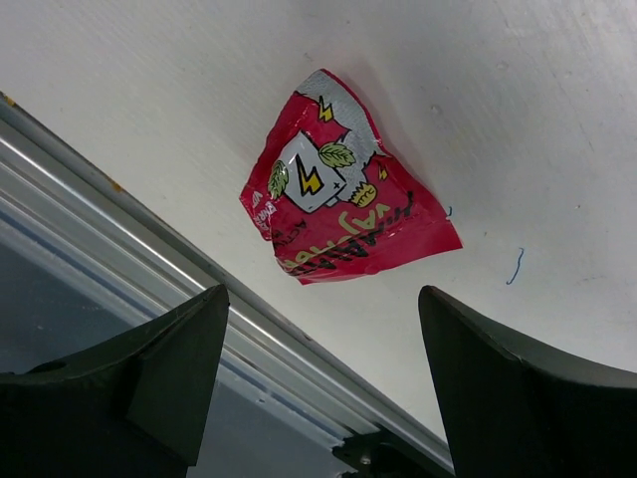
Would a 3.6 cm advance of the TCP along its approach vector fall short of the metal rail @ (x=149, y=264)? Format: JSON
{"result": true}
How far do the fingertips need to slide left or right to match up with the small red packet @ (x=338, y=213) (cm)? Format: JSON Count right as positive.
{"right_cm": 0.6}
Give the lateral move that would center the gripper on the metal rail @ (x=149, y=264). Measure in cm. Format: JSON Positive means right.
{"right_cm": -10.7}
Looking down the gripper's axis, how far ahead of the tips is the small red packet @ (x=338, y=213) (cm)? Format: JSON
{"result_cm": 2.7}
